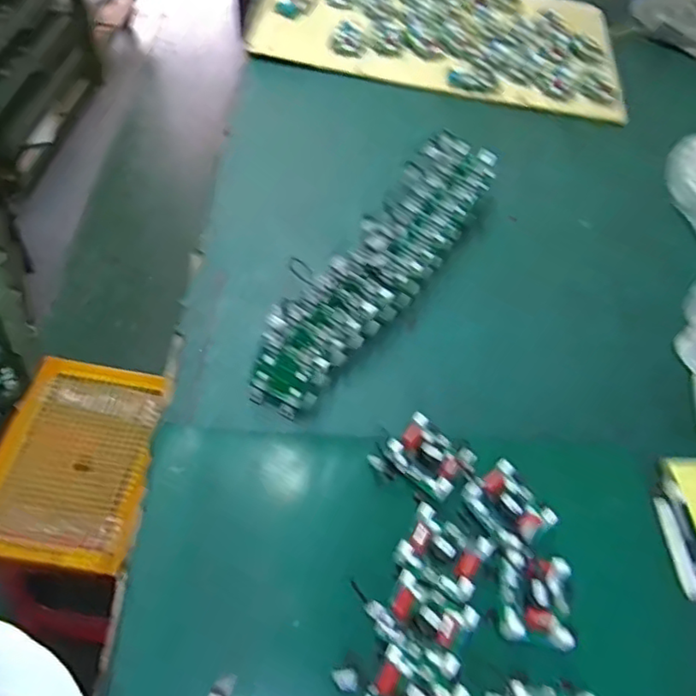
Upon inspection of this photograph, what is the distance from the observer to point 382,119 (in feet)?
4.055

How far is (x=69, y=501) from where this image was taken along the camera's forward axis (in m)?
0.976

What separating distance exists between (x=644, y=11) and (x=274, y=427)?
1.469m

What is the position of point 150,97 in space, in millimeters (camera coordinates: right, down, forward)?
(-709, -899, 2231)

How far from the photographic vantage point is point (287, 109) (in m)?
1.206

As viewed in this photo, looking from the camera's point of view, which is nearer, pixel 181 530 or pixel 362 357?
pixel 181 530

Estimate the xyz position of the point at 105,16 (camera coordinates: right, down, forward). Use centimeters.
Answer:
(-90.7, -124.0, 232.9)

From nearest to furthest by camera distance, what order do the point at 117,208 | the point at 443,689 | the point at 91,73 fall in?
the point at 443,689 → the point at 117,208 → the point at 91,73

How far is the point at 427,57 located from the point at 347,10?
0.235m

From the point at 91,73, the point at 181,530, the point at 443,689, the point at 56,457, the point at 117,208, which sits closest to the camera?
the point at 443,689

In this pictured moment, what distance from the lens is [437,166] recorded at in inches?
40.47

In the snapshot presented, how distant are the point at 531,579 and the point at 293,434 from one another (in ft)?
1.081

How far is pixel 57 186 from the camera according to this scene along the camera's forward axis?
203.5 cm

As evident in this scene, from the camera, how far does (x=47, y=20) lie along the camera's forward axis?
1807mm

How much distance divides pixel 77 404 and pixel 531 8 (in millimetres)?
1379

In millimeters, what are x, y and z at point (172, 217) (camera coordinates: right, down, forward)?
(-542, -402, 1919)

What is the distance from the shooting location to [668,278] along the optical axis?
1083 millimetres

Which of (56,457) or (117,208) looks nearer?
(56,457)

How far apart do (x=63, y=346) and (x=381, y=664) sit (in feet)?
4.263

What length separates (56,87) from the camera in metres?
1.957

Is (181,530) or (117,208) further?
(117,208)

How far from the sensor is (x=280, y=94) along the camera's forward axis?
1.228 metres

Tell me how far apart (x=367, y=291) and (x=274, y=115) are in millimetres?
520
